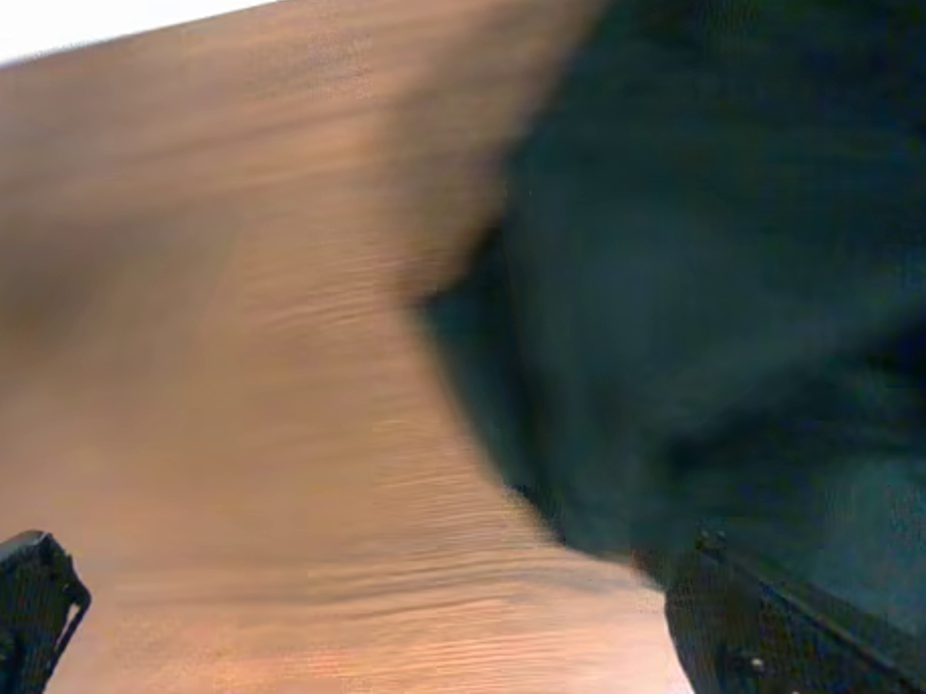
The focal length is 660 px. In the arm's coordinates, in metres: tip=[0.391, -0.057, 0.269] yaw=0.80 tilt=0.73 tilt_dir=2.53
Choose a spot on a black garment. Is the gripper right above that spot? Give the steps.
Black garment: at (836, 413)
Spot straight below the gripper: (436, 539)
Offset right in the picture ≈ 0.153 m
Offset up in the picture ≈ 0.048 m
Picture right, in the arm's axes = (cos(yaw), sin(yaw)) = (cos(0.80), sin(0.80)) = (0.697, 0.717)
Picture up, in the arm's axes = (-sin(yaw), cos(yaw)) = (-0.717, 0.697)
Move = offset right · picture right + offset up · picture up = 0.153 · (0.697, 0.717) + 0.048 · (-0.717, 0.697) = (0.072, 0.143) m
Target = tip + move = (0.391, -0.057) + (0.072, 0.143) = (0.463, 0.086) m
Distance to move = √(0.072² + 0.143²) = 0.160 m
Lined up (within 0.02 m)? 0.160 ≥ 0.02, so no
